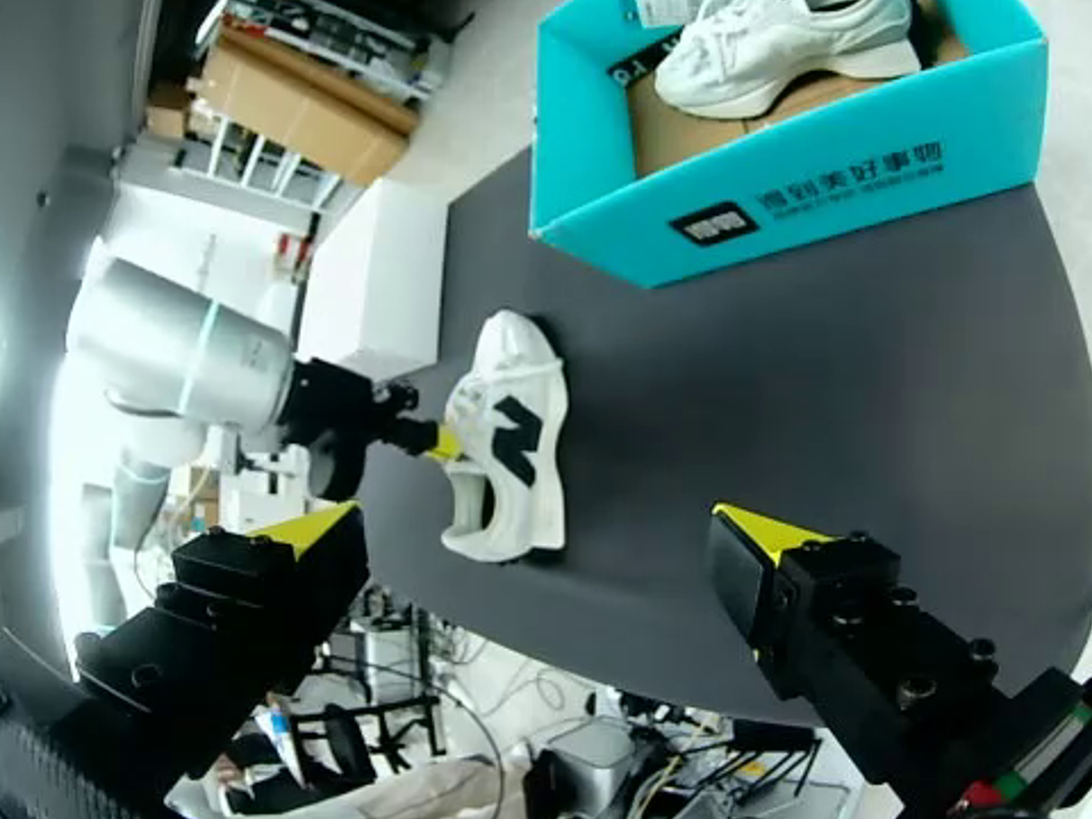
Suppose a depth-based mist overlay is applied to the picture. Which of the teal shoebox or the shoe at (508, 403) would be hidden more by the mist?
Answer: the shoe
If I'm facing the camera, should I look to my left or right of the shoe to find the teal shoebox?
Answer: left
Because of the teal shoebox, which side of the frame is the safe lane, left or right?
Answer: left
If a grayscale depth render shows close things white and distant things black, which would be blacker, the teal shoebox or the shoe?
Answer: the shoe
